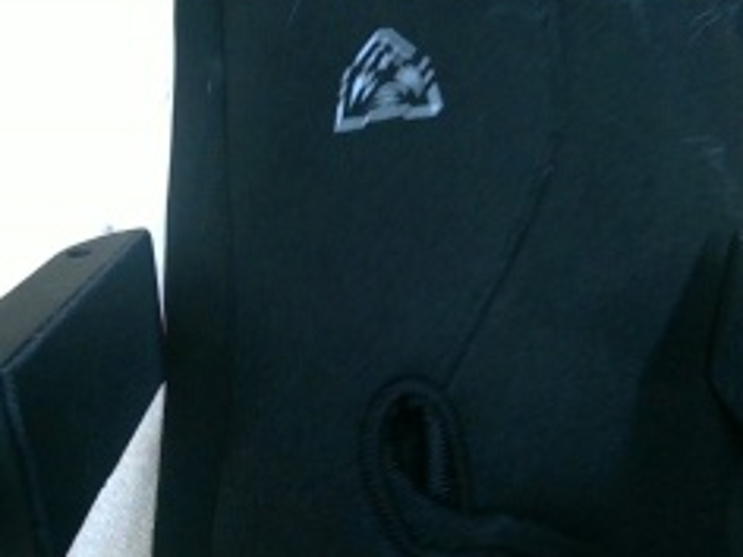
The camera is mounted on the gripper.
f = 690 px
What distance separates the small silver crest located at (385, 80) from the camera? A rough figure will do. It's 11 cm away.
